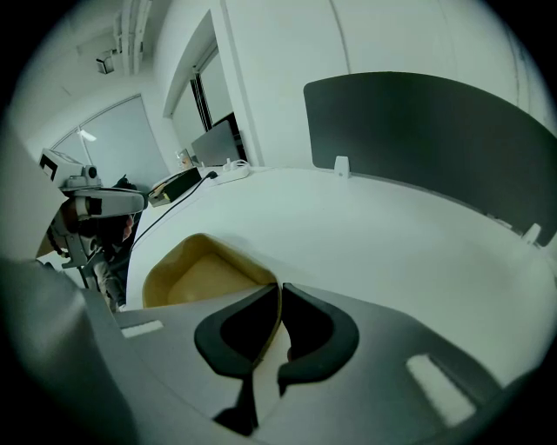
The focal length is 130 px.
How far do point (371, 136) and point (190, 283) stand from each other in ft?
1.472

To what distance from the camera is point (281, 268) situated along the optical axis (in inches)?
6.71

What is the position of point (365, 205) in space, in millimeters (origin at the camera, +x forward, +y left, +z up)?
(231, -169, 27)

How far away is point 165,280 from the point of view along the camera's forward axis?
15.1cm

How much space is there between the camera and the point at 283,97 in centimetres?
39.9

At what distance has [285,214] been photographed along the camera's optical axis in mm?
262

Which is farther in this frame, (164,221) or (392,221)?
(164,221)

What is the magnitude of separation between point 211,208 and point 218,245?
0.756 ft

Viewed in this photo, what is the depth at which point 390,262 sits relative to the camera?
0.444 ft

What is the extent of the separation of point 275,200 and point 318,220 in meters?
0.125

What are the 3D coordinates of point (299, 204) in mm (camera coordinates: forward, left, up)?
(276, -44, 32)

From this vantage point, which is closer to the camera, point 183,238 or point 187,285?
point 187,285

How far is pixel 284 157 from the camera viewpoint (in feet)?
1.907

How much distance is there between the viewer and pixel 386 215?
19.7cm

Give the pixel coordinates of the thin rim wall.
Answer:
(262, 281)

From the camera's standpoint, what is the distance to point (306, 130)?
0.434m

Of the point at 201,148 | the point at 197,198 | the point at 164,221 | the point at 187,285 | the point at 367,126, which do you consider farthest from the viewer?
the point at 201,148

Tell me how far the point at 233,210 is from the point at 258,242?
0.141m
